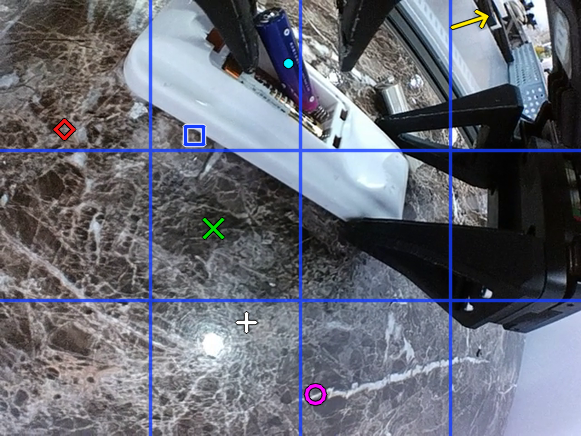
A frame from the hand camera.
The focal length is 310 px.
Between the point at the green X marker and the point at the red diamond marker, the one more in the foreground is the point at the red diamond marker.
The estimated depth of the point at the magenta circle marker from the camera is 12 centimetres.
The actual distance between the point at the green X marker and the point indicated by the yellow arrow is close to 76 centimetres.
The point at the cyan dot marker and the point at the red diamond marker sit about 7 centimetres from each other.
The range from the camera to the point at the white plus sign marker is 10 centimetres.
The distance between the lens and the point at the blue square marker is 10 centimetres.
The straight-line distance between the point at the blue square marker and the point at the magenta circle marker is 11 centimetres.
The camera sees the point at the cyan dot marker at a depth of 9 centimetres.
